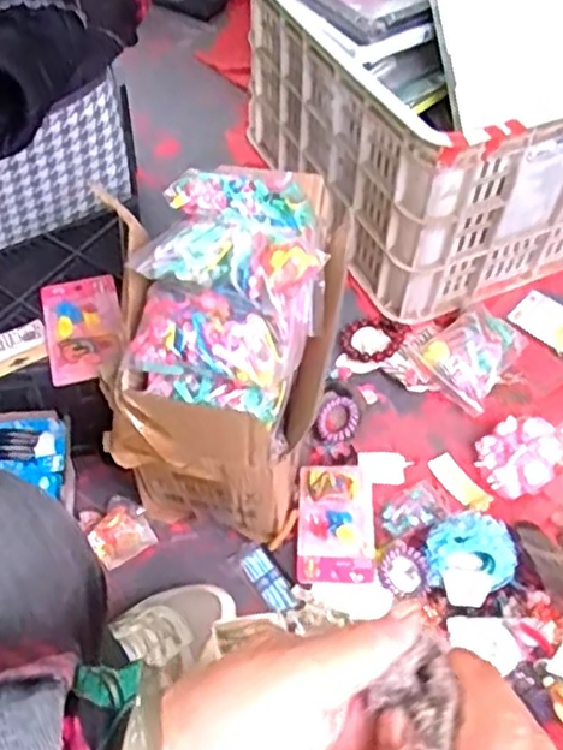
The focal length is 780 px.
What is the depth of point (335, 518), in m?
0.82
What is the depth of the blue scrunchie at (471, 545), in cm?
80.8
